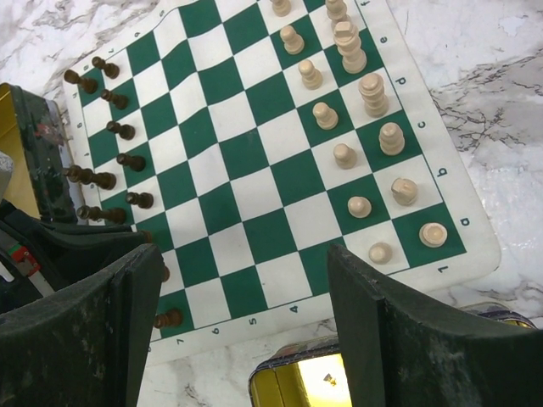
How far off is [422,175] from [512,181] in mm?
55

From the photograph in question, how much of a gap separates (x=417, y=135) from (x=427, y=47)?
6.7cm

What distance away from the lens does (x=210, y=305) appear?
0.315 m

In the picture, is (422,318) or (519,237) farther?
(519,237)

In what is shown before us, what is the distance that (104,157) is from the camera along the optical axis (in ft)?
1.236

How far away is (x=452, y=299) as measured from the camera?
253mm

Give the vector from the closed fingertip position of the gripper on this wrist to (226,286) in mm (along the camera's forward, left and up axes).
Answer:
(163, 27, -50)

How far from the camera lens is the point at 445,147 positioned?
10.40 inches

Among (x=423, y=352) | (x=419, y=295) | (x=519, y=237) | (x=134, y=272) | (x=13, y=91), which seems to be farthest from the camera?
(x=13, y=91)

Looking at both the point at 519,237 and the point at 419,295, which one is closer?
the point at 419,295

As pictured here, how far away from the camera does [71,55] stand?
41.4cm

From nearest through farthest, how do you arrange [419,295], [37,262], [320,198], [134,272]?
[419,295] → [134,272] → [37,262] → [320,198]

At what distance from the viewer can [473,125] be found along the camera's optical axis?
26.1 centimetres

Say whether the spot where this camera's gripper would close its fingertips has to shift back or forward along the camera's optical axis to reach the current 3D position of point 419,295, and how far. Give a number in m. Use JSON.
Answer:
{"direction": "back", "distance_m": 0.055}

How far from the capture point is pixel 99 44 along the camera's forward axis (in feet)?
1.313

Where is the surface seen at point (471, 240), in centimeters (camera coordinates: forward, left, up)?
(25.2, -13.4, -2.5)

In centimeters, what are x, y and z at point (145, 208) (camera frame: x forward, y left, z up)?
(34.6, 12.0, -0.4)

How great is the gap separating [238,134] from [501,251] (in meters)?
0.216

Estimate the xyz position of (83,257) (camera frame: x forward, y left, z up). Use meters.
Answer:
(0.244, 0.128, -0.037)

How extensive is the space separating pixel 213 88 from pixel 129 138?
102 millimetres

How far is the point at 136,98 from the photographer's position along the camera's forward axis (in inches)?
14.58

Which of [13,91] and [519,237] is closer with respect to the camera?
[519,237]

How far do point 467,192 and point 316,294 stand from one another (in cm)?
12.9

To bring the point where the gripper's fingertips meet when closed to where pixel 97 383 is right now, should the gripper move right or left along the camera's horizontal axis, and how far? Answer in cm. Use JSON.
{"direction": "left", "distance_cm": 3.1}

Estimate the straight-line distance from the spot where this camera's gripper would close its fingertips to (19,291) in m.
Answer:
0.134

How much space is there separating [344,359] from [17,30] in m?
0.559

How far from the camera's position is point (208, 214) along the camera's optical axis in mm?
325
